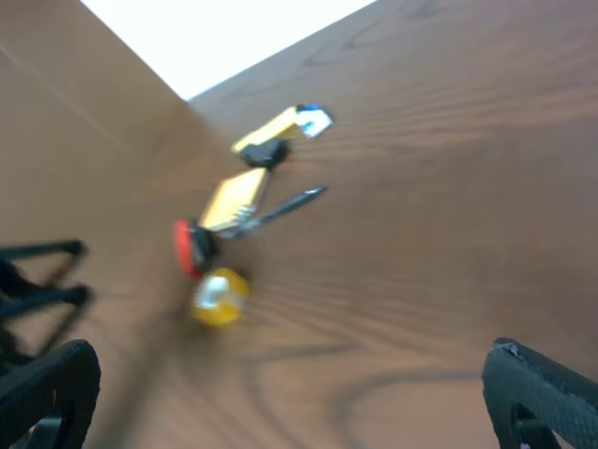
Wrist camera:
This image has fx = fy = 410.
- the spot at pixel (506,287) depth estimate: 23.5 centimeters.
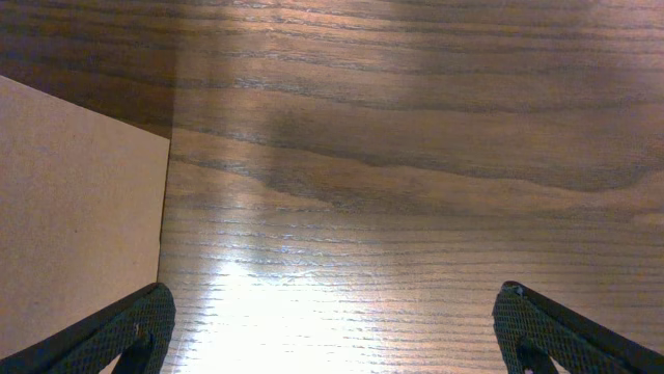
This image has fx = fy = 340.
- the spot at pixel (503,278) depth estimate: 15.1 centimeters.
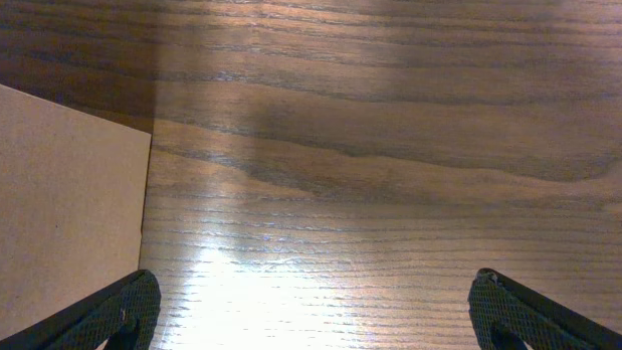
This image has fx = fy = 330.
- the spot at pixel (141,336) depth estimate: 8.8 centimeters.
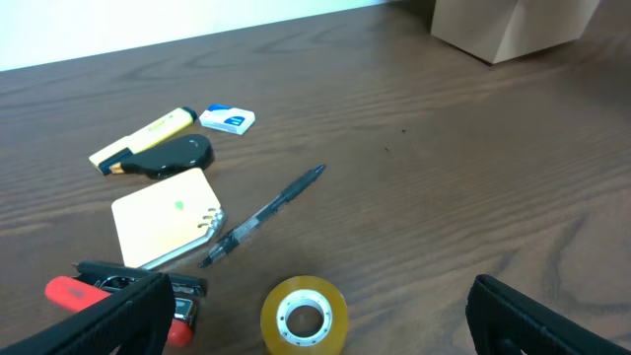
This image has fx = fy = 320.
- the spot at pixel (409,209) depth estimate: 28.2 centimeters.
